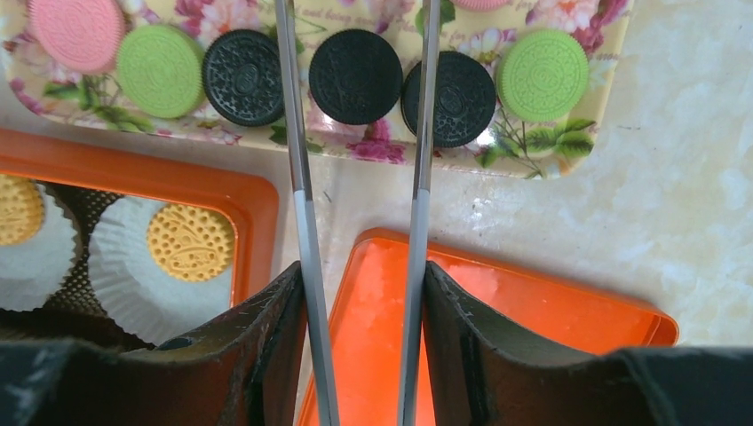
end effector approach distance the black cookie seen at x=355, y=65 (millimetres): 94
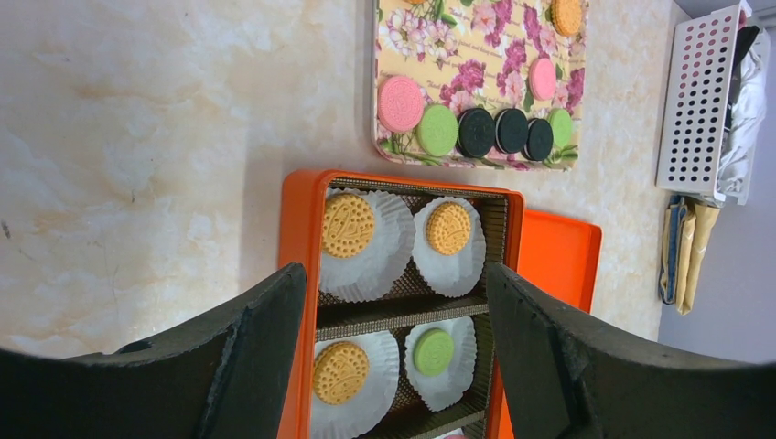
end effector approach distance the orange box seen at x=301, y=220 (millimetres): 80
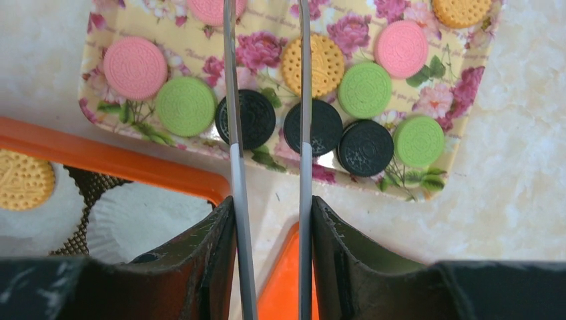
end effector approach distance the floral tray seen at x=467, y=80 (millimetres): 127
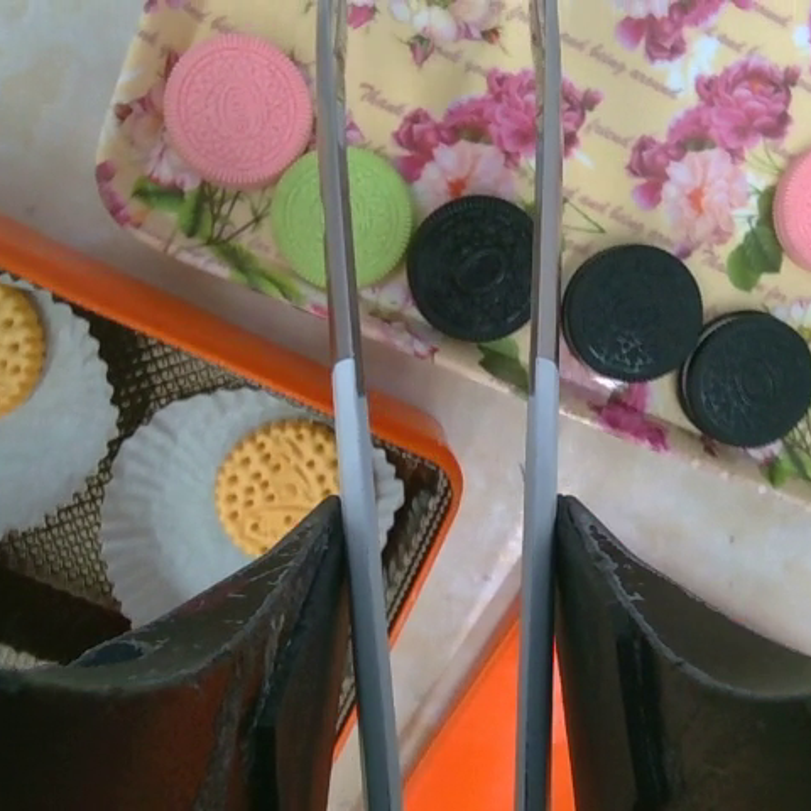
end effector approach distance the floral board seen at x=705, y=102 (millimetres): 155
